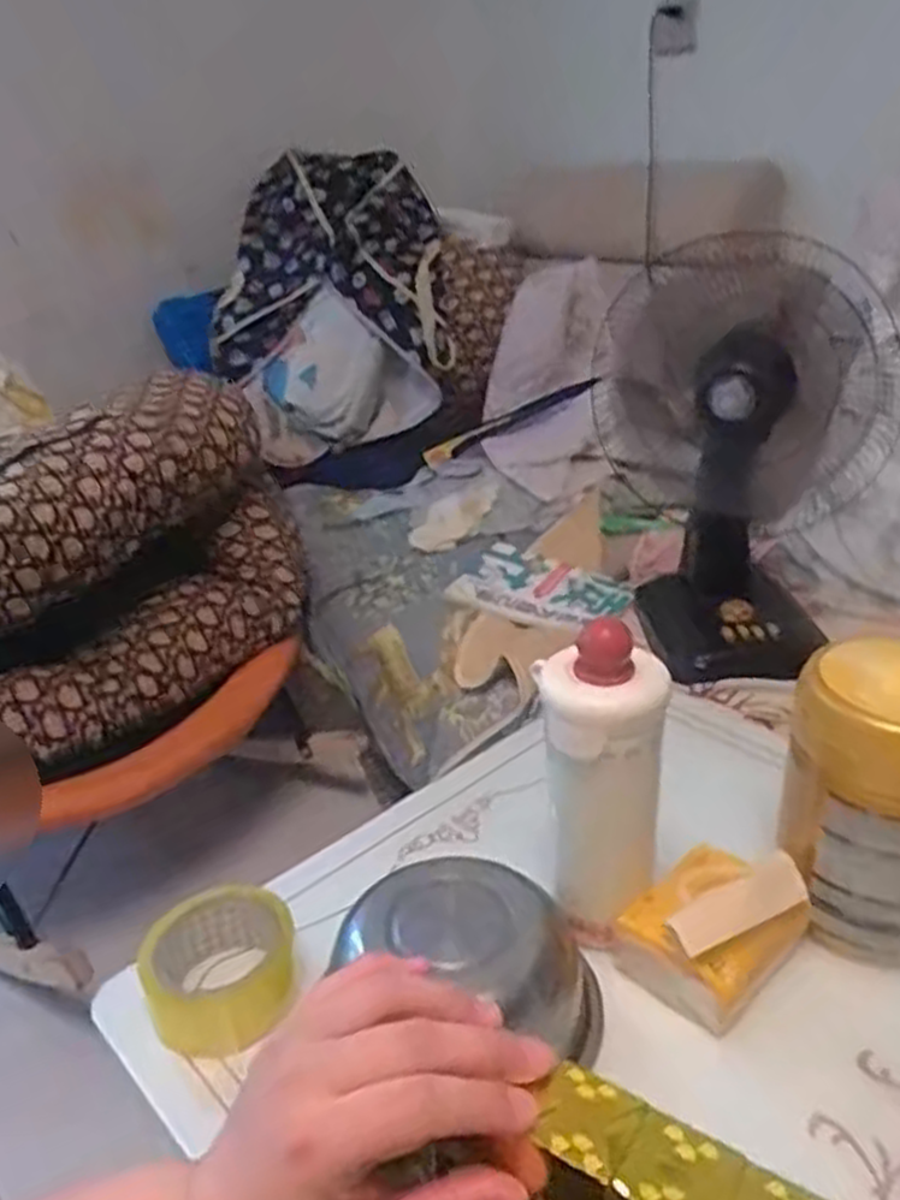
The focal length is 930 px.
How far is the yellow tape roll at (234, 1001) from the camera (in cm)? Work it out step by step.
Edges: (217, 887), (217, 1058)
Physical span ≈ 11.5 cm
Apparent span = 1058 − 887 = 171 px
Depth = focal length × physical span ÷ apparent span = 930 × 11.5 ÷ 171 = 62.5 cm
